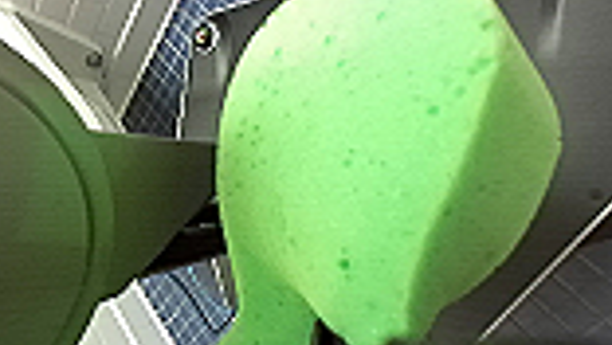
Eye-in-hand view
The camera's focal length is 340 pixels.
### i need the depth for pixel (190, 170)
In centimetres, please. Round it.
Somewhere near 18 cm.

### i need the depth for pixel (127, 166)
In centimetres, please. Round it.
Somewhere near 15 cm.

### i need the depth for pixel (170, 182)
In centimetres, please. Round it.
Somewhere near 17 cm.

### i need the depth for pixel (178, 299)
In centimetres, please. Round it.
Somewhere near 103 cm.

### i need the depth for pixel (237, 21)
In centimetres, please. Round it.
Somewhere near 58 cm.

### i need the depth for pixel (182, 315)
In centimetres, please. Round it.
Somewhere near 103 cm.

